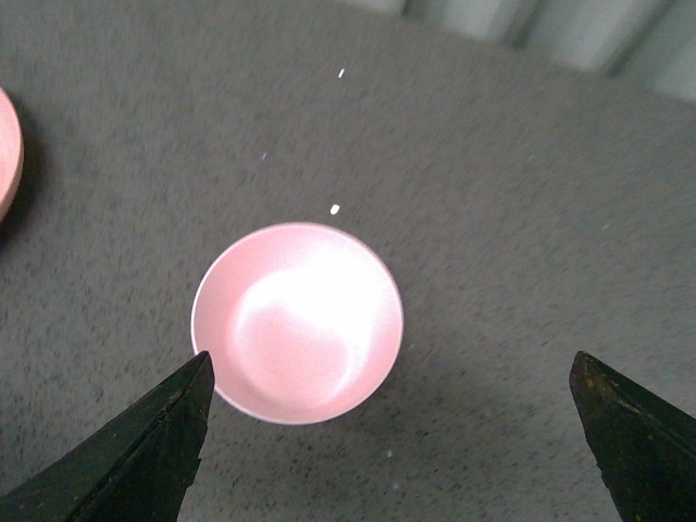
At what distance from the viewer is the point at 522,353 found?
12.36 inches

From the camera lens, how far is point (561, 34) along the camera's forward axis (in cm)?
48.1

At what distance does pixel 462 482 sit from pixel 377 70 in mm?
369

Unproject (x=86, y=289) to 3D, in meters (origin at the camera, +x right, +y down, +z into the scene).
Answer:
(-0.177, 0.016, 0.290)

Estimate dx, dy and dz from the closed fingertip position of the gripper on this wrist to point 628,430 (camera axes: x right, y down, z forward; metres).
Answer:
(0.045, 0.009, -0.019)

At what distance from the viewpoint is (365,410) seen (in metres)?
0.283

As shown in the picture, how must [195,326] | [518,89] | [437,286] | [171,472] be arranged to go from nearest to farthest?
1. [171,472]
2. [195,326]
3. [437,286]
4. [518,89]

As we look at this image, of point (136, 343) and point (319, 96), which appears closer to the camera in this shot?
point (136, 343)

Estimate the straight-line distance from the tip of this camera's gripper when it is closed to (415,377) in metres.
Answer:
0.208

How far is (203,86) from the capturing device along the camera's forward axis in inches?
15.32

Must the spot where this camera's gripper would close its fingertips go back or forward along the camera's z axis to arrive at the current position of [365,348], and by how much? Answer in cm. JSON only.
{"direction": "forward", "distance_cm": 18.7}

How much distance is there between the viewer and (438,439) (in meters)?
0.281

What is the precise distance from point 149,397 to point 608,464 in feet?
0.301

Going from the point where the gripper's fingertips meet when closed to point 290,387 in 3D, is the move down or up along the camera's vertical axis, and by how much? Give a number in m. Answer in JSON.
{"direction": "down", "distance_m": 0.056}

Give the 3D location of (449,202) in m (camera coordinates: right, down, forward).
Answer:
(0.085, -0.054, 0.366)

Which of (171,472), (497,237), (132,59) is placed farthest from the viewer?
(132,59)

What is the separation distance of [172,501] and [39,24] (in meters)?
0.487

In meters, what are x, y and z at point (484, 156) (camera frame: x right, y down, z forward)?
(0.125, -0.101, 0.396)

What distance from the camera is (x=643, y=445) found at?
0.078 meters

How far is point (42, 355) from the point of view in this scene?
0.269 m

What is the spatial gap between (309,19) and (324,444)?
16.24 inches

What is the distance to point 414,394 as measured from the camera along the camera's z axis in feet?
0.959

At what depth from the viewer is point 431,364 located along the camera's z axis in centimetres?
30.3

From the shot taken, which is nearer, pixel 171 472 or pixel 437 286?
pixel 171 472

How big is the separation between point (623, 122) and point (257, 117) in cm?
37.1

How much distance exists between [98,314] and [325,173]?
0.199 m

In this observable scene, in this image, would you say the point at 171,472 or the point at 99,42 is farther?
the point at 99,42
